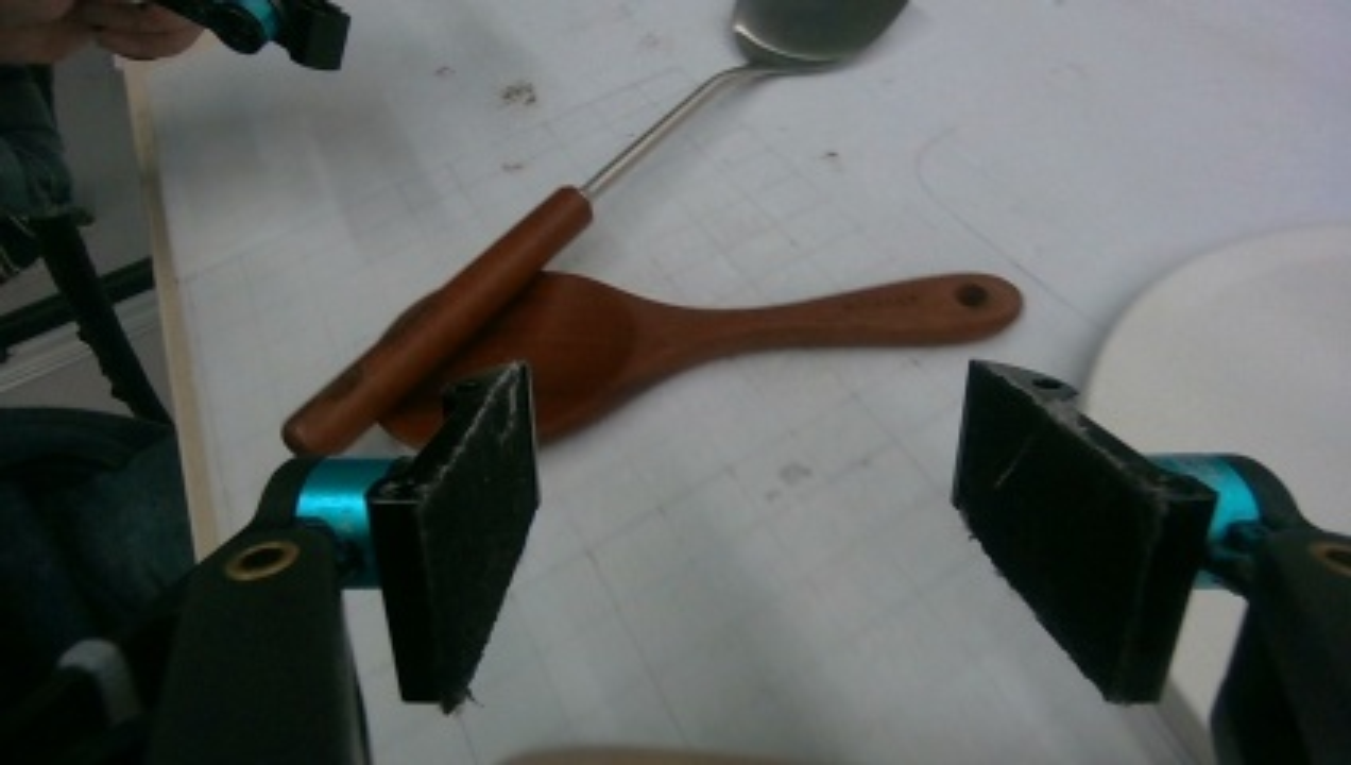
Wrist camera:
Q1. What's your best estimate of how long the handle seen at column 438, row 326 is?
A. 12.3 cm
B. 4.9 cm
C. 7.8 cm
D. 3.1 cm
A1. A

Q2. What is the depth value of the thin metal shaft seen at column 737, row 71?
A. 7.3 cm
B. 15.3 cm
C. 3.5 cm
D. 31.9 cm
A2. D

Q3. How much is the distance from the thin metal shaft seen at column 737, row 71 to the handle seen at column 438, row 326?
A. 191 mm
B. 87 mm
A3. A

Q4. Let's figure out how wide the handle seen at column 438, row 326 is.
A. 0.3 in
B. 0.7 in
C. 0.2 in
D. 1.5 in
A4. B

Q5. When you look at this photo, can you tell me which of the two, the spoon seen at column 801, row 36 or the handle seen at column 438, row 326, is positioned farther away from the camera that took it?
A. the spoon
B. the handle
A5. A

